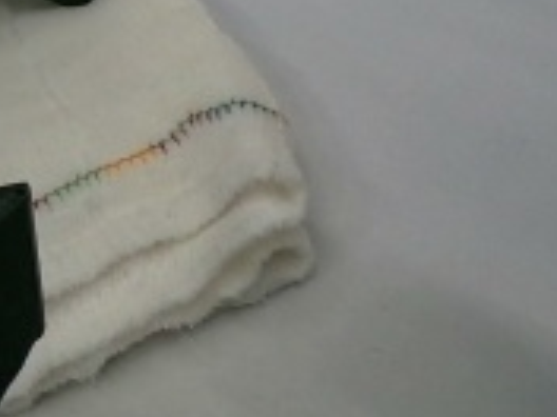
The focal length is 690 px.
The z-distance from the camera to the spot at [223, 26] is 20.1 centimetres.
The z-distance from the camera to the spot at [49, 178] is 16.9 centimetres.
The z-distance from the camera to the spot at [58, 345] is 14.9 centimetres.
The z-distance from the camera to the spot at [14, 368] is 8.6 centimetres.
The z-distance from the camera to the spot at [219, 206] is 15.1 centimetres.
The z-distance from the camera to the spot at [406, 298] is 14.3 centimetres.
